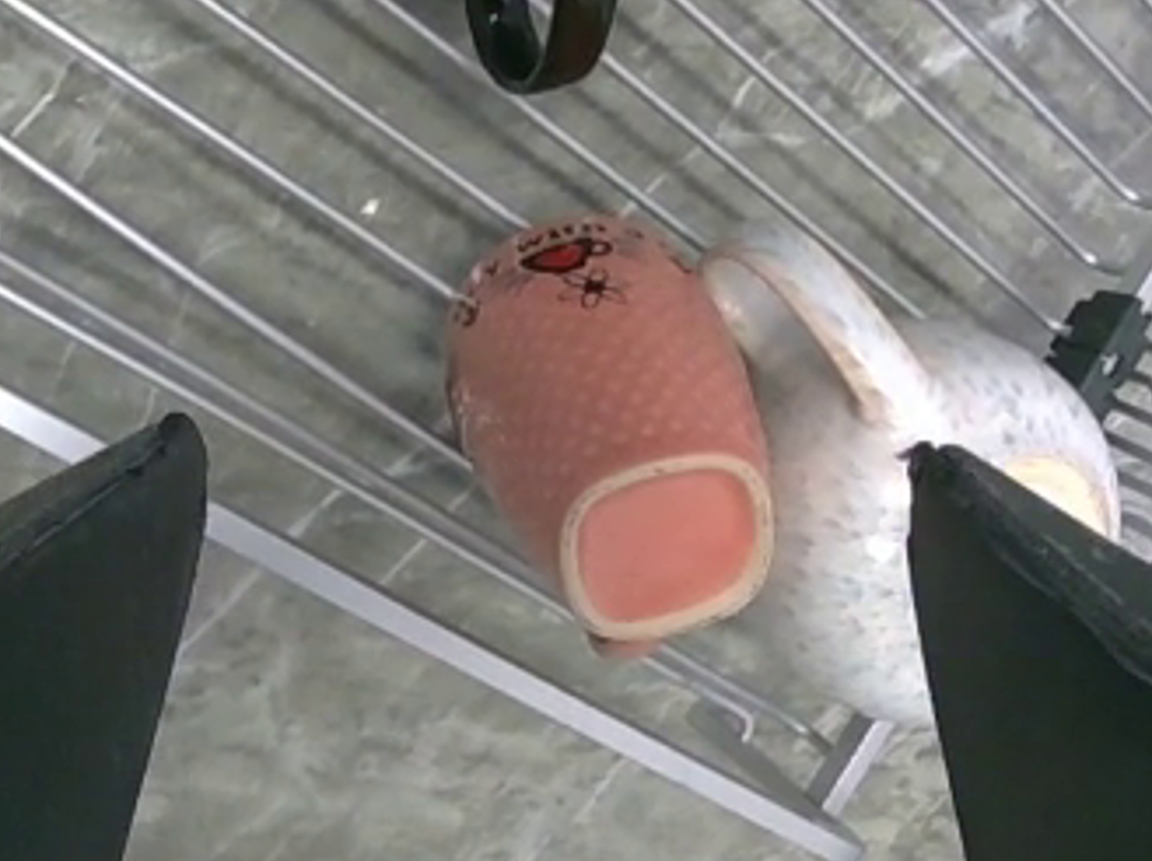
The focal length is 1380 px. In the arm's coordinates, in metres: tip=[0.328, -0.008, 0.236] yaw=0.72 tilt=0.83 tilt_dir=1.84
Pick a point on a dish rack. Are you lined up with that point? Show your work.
Dish rack: at (173, 145)
Going straight down, the gripper lands at: (214, 245)
Error right in the image ≈ -0.009 m
Error up in the image ≈ 0.026 m
Image right, in the arm's axes = (cos(yaw), sin(yaw)) = (cos(0.72), sin(0.72)) = (0.752, 0.659)
Image up, in the arm's axes = (-sin(yaw), cos(yaw)) = (-0.659, 0.752)
Move = error right × image right + error up × image up = -0.009 × (0.752, 0.659) + 0.026 × (-0.659, 0.752) = (-0.024, 0.014) m
Goal = tip + move = (0.328, -0.008) + (-0.024, 0.014) = (0.304, 0.006) m
Length of the move = √((-0.024)² + 0.014²) = 0.028 m
Lined up (within 0.02 m)? 0.028 ≥ 0.02, so no
